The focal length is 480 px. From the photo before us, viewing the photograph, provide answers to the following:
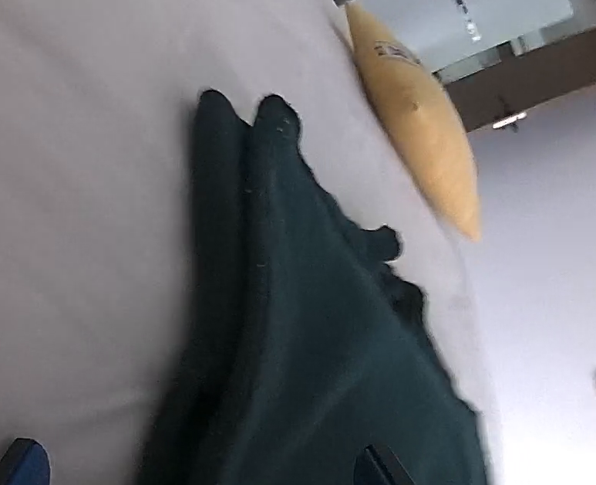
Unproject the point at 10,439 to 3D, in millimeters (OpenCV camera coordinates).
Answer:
(-78, 52, 104)

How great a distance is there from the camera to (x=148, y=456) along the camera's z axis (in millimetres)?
146

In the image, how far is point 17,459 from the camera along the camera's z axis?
0.095 meters

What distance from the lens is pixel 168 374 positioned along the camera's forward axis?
172 millimetres

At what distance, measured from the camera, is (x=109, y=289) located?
16.0 centimetres

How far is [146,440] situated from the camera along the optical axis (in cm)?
14.9

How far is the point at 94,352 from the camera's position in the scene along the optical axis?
14.4 cm

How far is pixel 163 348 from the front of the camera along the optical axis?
6.94 inches

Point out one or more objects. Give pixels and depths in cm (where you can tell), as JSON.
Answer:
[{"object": "dark green garment", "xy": [293, 404]}, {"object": "doorway", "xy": [509, 2]}, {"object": "yellow pillow", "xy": [420, 133], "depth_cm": 93.2}]

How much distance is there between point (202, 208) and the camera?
9.21 inches
